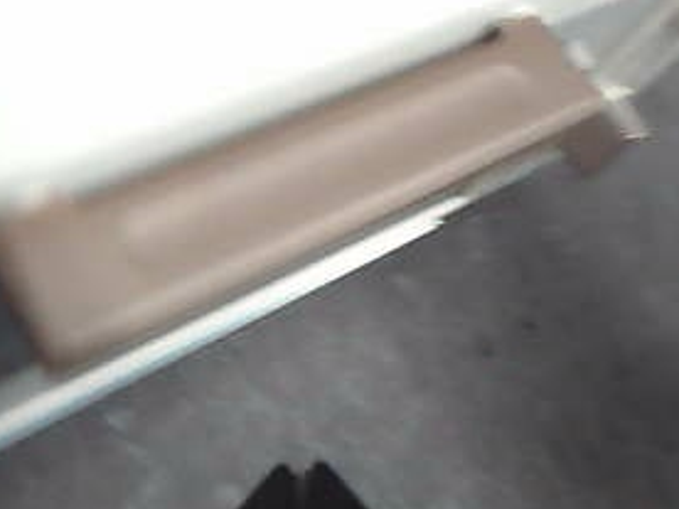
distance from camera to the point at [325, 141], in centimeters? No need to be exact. 21 cm
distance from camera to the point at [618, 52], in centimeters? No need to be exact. 36 cm
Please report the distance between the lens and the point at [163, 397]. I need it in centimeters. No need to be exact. 39 cm
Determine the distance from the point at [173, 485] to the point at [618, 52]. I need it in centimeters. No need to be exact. 20 cm
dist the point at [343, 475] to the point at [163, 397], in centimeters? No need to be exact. 7 cm
